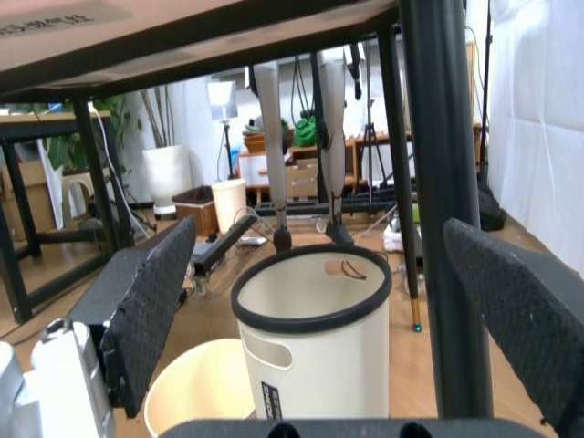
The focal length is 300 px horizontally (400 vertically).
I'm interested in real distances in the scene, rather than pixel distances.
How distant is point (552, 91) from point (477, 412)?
133.9 cm

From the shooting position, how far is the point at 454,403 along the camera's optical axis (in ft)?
0.869

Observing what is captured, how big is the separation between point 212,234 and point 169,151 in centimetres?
81.8

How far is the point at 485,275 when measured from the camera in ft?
0.296

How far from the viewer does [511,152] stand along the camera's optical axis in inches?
60.34

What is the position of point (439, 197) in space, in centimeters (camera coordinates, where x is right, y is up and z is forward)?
(12.1, 1.5, 23.9)

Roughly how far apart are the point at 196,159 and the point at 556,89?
265.2cm

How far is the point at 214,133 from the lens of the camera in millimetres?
2813

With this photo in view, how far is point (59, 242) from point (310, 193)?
1.883 m

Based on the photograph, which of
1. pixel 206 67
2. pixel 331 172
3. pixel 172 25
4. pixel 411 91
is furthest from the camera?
pixel 331 172

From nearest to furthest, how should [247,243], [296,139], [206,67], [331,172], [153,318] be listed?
[153,318], [206,67], [331,172], [247,243], [296,139]

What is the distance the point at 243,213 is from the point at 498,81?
1.672 meters

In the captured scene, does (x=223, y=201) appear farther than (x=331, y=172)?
Yes

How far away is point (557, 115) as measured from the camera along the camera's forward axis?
113.0cm

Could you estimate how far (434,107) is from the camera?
0.228 metres

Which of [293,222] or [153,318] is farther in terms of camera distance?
[293,222]

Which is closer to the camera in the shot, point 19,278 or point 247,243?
point 19,278

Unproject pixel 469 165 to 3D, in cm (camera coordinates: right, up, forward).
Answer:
(14.4, 3.5, 23.7)

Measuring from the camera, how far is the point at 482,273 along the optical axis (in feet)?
0.300

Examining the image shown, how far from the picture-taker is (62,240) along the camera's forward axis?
215.0 cm

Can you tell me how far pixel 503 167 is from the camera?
5.409 feet

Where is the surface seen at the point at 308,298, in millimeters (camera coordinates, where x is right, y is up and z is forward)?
(33, -102, 532)

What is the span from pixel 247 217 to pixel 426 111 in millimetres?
1593
